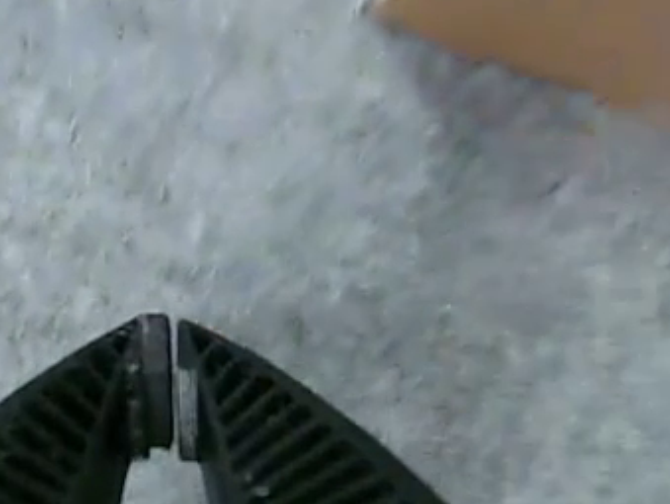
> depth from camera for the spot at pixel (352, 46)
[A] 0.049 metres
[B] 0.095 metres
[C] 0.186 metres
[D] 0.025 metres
[C]
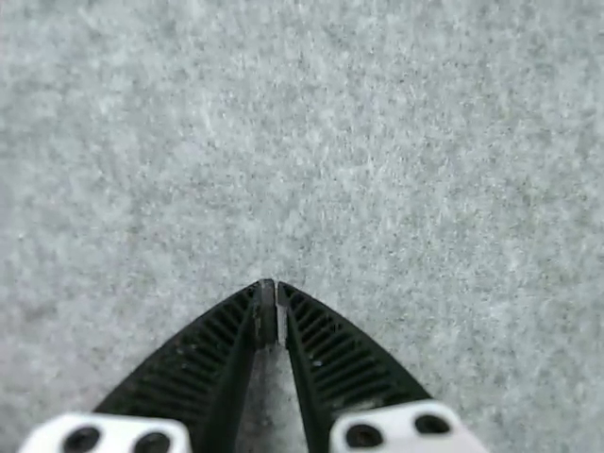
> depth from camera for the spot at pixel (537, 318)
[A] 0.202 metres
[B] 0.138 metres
[B]
